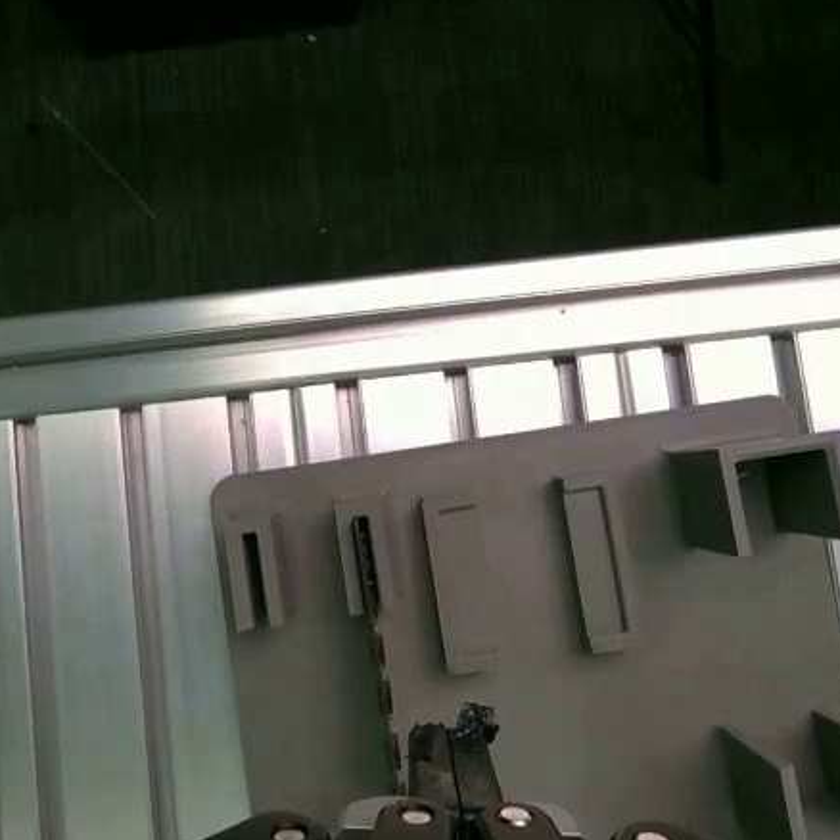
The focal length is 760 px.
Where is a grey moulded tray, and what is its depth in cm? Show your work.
Pixel: (616, 583)
Opposite edges: (240, 703), (838, 622)
Span in the image = √((838 − 240)² + (703 − 622)²) = 603 px
True span ≈ 20.8 cm
Distance from the camera = focal length × true span / span in the image = 760 × 20.8 / 603 = 26.2 cm
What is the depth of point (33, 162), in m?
1.119
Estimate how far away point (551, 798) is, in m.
0.254
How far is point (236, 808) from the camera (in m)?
0.262
